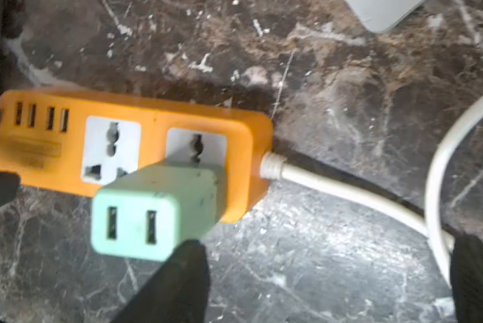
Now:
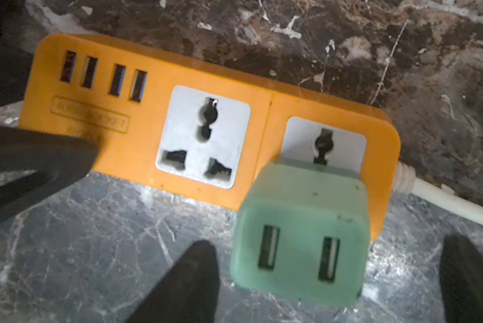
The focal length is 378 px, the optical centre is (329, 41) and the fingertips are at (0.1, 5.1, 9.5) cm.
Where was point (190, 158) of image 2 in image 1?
[104, 170]
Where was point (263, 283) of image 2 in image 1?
[110, 249]
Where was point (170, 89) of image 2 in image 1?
[85, 120]
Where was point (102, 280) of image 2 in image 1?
[79, 273]
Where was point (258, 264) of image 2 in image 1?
[107, 236]
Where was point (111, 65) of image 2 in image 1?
[46, 107]
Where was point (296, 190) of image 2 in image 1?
[139, 180]
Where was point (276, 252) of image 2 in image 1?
[117, 226]
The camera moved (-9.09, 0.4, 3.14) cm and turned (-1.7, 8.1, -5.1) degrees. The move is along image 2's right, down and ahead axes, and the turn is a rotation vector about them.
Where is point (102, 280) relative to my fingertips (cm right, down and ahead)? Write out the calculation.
In image 1: (79, 273)
Lens distortion: small
Without the rotation = (79, 273) rotated by (1.7, -8.1, 5.1) degrees = (-23, 256)
Shift in x = -23 - 102 = -125 px
Pixels from centre = -23 - 329 = -352 px
Depth = (focal length * move right - pixels from centre * move ahead) / shift = (378 * (-9.09) - (-352) * 3.14) / (-125) = (-3436.02 - (-1105.28)) / (-125) = -2330.74 / (-125) = 18.6 cm
Right of the camera ≈ -11.2 cm
Down from the camera ≈ 11.0 cm
Offset = (right, down, depth) - fingertips = (-11.2, 11.0, 18.6) - (0.1, 5.1, 9.5) = (-11.3, 5.9, 9.1) cm
Would the fingertips close on that exact spot? no
